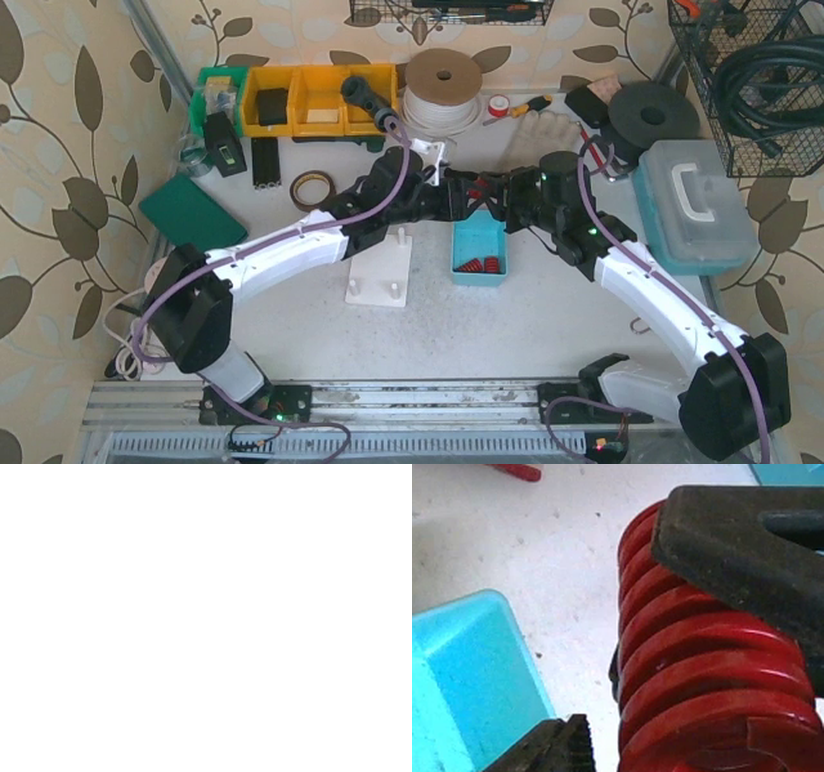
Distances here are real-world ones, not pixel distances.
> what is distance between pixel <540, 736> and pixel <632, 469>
0.35 metres.
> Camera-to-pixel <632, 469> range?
0.42 metres.
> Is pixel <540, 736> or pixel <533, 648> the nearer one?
Pixel <540, 736>.
